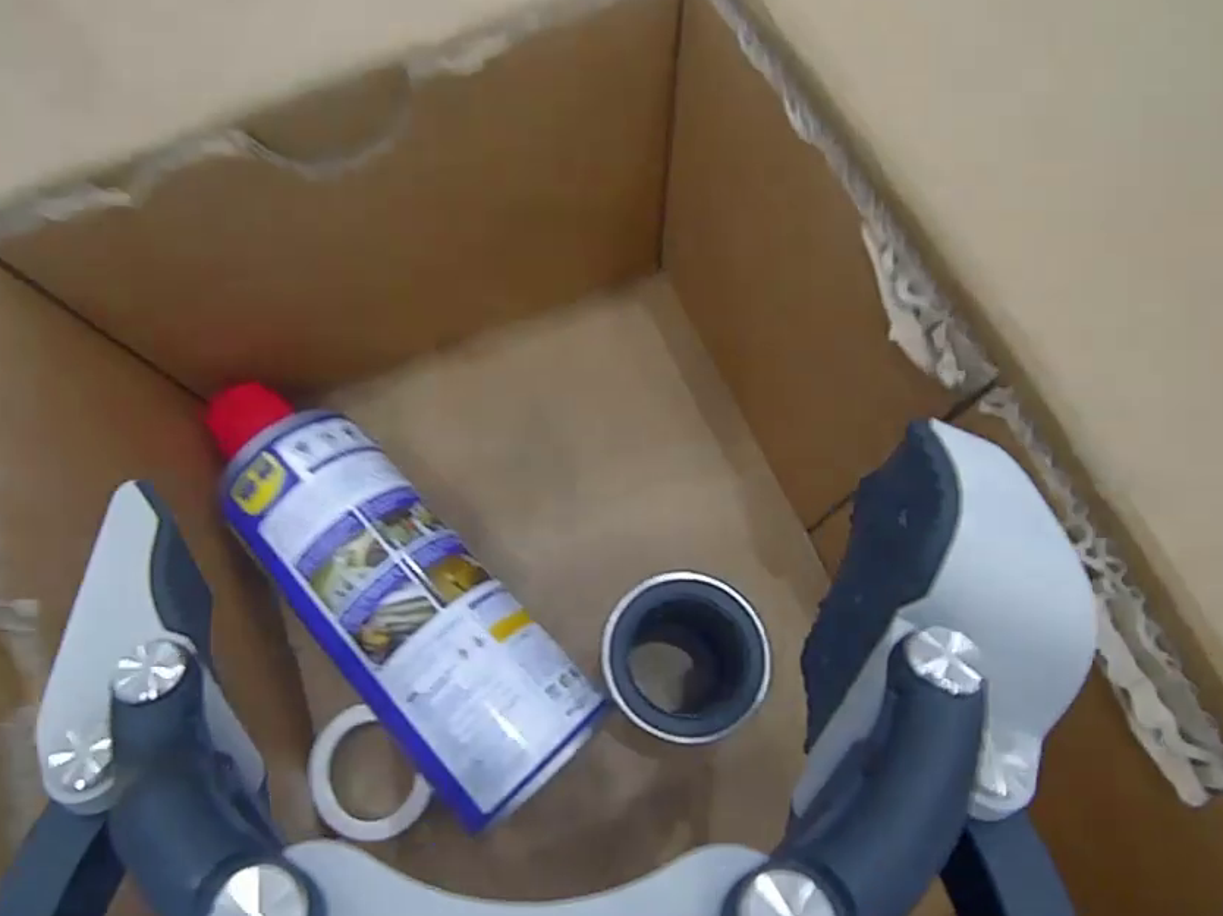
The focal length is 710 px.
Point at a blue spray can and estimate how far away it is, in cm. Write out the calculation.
Pixel: (401, 610)
Opposite edges: (319, 642), (453, 530)
Size in pixels = √((453 − 319)² + (642 − 530)²) = 175 px
Real size ≈ 5.8 cm
Depth = focal length × real size ÷ size in pixels = 710 × 5.8 ÷ 175 = 23.5 cm
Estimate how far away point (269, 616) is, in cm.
28.3
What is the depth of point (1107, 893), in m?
0.158
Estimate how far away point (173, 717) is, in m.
0.076
